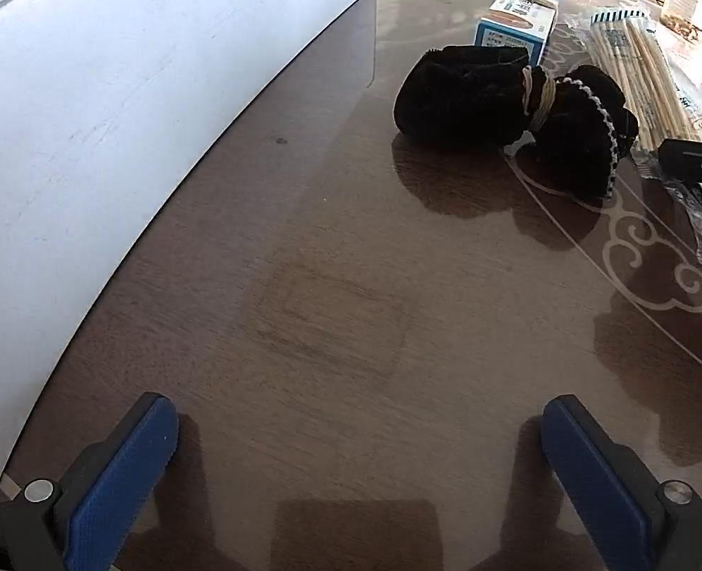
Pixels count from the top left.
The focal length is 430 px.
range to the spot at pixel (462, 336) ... 13cm
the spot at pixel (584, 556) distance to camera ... 9cm
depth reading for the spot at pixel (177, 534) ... 10cm
